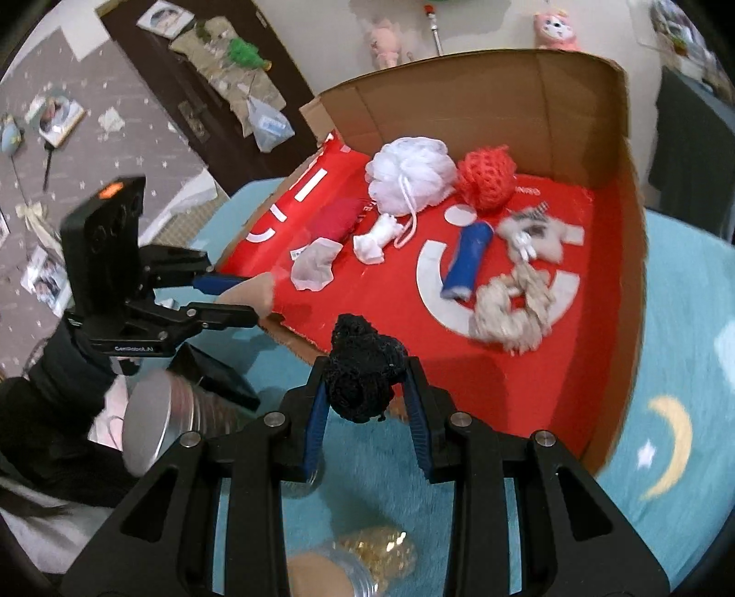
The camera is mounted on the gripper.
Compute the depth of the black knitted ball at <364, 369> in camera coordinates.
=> About 9.5 cm
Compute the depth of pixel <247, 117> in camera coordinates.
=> About 118.1 cm
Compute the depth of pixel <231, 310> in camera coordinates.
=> About 18.2 cm
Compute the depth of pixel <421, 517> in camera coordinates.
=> About 12.8 cm
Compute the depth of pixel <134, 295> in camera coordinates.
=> About 17.1 cm
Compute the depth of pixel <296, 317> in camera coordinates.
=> About 25.9 cm
